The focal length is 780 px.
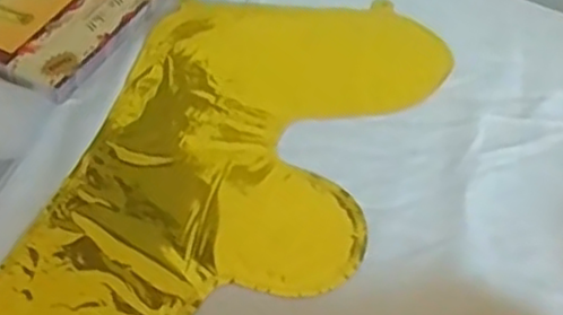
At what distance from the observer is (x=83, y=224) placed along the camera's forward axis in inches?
19.11

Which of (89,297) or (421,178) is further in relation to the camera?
(421,178)

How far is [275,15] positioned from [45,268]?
0.951ft

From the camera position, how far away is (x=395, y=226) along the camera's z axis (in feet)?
1.653

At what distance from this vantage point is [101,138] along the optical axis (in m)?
0.535

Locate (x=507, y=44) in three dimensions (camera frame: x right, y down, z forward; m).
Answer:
(0.169, -0.086, 0.631)

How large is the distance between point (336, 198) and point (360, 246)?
3.7cm

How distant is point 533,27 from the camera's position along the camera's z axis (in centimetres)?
64.4

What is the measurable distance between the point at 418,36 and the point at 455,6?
54 mm

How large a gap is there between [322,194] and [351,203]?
1.9 cm

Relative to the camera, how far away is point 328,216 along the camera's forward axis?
495mm

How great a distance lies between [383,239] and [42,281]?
21.1 cm

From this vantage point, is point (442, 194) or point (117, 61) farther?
point (117, 61)

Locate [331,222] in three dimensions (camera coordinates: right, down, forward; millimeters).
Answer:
(30, 41, 491)

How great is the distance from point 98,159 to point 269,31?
18.3 centimetres

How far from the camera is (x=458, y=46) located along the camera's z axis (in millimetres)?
626

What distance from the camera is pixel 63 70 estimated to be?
0.565m

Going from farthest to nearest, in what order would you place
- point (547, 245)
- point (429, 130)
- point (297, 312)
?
point (429, 130) > point (547, 245) > point (297, 312)

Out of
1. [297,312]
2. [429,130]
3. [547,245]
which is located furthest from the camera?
[429,130]

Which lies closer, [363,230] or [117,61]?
[363,230]

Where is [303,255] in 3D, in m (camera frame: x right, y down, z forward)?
(0.013, 0.060, 0.477)

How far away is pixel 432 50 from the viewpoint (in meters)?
0.620

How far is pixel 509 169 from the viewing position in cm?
53.8
